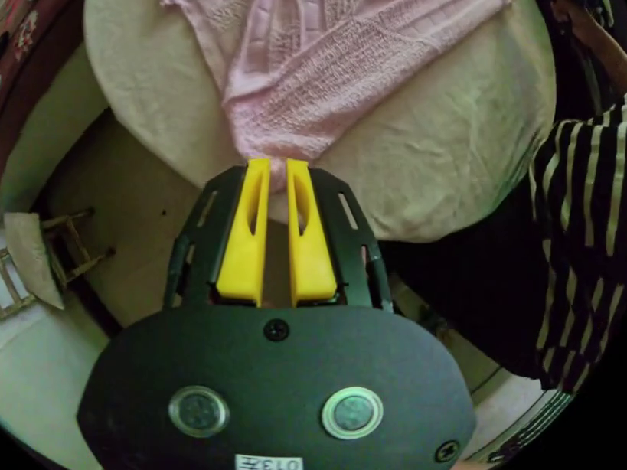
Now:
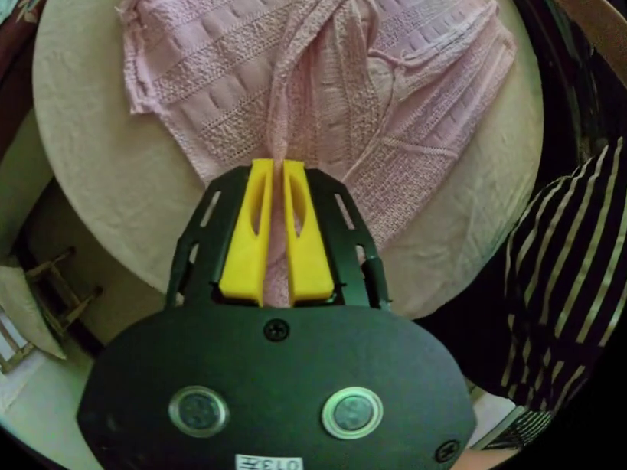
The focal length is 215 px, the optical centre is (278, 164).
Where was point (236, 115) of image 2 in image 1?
[235, 3]
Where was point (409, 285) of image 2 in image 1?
[405, 182]
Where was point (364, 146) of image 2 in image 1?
[336, 20]
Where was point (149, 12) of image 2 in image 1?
out of view
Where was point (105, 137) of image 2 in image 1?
[138, 26]
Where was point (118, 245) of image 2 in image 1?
[126, 104]
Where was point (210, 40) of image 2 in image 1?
out of view
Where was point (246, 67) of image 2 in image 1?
out of view
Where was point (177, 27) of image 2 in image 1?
out of view
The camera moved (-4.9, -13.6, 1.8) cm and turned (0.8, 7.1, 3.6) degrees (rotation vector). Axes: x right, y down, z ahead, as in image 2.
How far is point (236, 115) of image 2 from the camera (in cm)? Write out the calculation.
In image 1: (235, 3)
Lens distortion: too large to triangulate
Depth ≈ 17.5 cm
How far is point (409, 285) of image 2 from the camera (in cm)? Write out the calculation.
In image 1: (405, 182)
Lens distortion: too large to triangulate
Depth ≈ 21.3 cm
